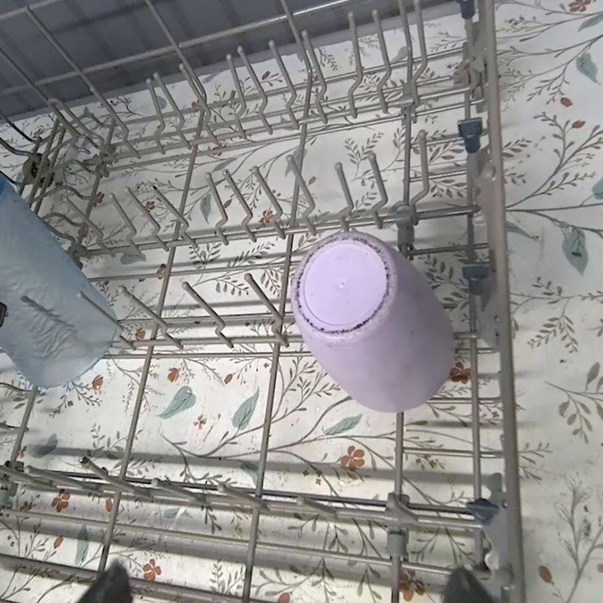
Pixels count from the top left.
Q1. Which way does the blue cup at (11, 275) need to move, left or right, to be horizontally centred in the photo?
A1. Right

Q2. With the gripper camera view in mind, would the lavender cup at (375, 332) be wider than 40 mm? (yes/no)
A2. Yes

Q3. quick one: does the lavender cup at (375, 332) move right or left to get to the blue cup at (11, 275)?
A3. Left

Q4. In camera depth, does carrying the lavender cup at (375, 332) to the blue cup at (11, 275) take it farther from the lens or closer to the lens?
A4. Farther

